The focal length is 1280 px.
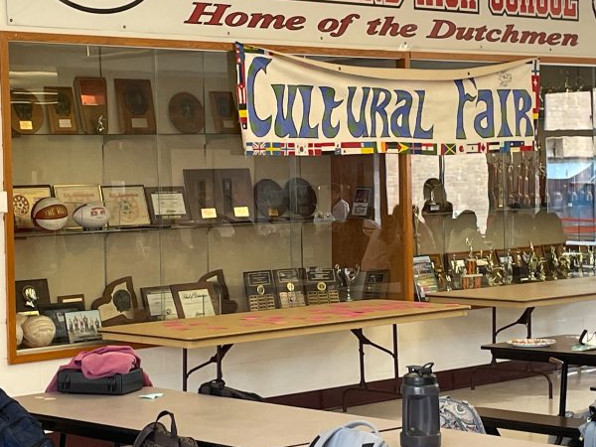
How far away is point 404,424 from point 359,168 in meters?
4.85

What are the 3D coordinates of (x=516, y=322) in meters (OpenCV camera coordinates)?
(1.56, 0.71, 9.12)

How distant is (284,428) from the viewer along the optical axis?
4235 mm

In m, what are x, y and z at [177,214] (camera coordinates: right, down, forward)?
(-0.73, -0.06, 7.74)

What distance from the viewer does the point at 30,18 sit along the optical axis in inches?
274

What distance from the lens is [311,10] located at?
8205 mm

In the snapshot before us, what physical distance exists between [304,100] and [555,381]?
115 inches

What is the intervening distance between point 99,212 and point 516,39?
3605 millimetres

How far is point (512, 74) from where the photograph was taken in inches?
365

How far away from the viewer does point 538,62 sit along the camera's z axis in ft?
31.1

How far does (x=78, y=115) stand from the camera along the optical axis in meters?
7.37

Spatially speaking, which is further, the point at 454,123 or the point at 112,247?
the point at 454,123

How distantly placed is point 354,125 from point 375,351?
154 centimetres

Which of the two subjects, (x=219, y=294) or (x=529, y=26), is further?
(x=529, y=26)

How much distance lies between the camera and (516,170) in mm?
9549

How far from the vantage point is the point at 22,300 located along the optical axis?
7.08 meters

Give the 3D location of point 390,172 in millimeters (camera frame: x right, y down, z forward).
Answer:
(635, -349, 8744)

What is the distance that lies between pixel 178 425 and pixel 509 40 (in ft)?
18.8

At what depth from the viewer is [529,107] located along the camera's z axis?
9392 millimetres

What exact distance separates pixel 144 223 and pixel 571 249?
3793 millimetres
